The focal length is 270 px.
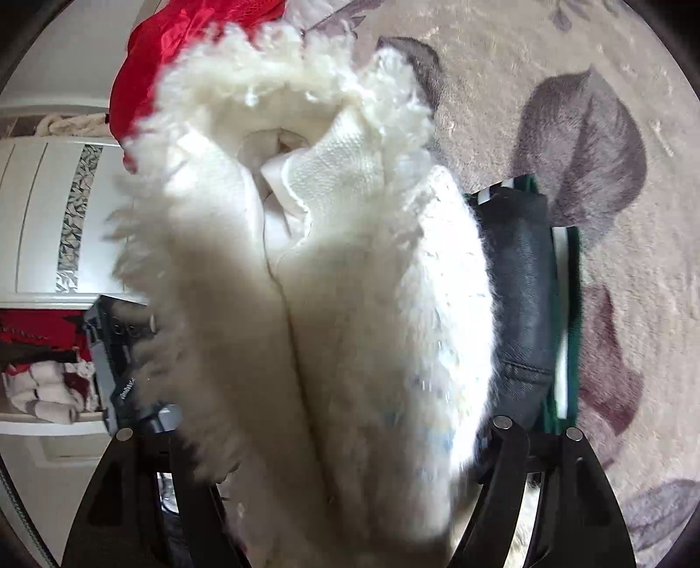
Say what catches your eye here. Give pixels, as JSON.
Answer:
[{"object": "dark green garment", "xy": [525, 306]}]

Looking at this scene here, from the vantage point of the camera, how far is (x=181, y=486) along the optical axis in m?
0.046

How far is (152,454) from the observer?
57 millimetres

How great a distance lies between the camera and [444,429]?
0.208 ft

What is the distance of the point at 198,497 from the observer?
0.045 m

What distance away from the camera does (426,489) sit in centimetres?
5.8
